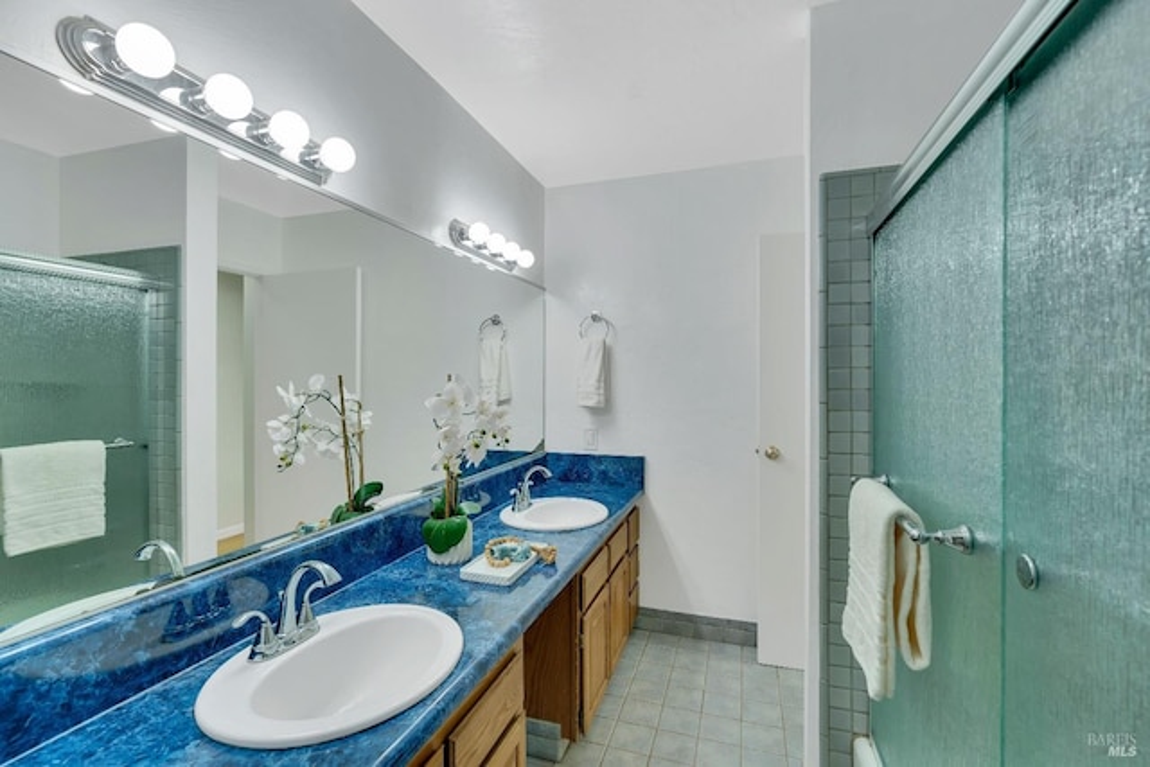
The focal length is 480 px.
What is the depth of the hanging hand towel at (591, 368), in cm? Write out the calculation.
Opposite edges: (591, 336), (591, 409)
True size ≈ 39.4 cm
Apparent size = 409 - 336 = 73 px
Distance from the camera = focal length · true size / apparent size = 480 · 39.4 / 73 = 259.1 cm
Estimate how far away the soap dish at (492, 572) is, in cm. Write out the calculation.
Opposite edges: (460, 568), (532, 566)
True size ≈ 20.4 cm
Apparent size = √((532 - 460)² + (568 - 566)²) = 72 px
Distance from the camera = focal length · true size / apparent size = 480 · 20.4 / 72 = 136.0 cm
